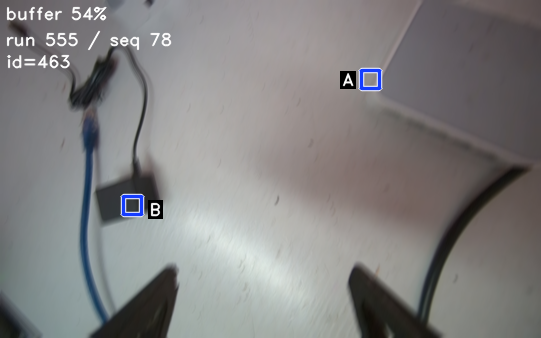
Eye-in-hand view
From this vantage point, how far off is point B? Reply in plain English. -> Looks like 176mm.
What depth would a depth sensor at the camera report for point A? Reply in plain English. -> 147mm, roughly.
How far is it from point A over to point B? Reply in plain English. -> Around 228mm.
